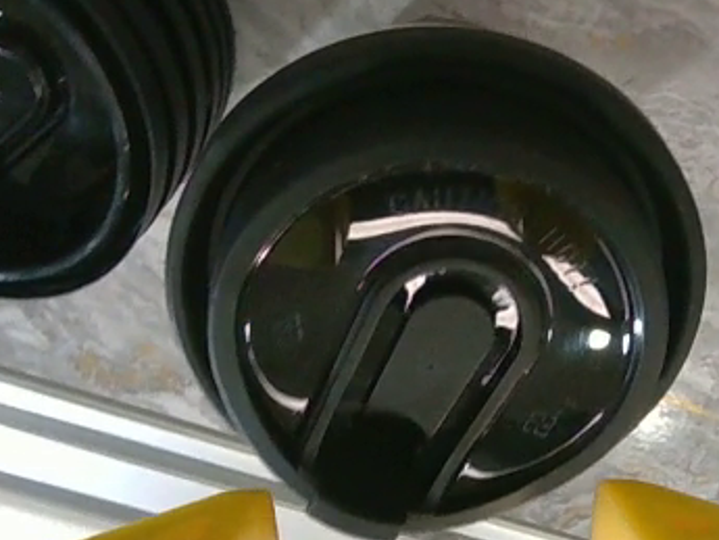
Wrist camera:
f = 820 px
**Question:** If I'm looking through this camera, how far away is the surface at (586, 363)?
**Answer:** 131 millimeters

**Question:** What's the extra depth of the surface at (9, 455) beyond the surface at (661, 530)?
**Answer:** 232 millimeters

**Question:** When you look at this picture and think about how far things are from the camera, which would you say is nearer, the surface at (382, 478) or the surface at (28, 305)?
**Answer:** The surface at (382, 478)

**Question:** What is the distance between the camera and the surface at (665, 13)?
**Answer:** 219 millimeters

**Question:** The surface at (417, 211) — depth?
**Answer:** 118 millimeters

